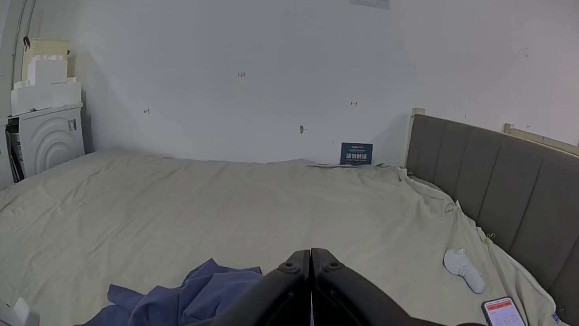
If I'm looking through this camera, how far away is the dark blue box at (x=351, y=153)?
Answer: About 1.247m from the camera.
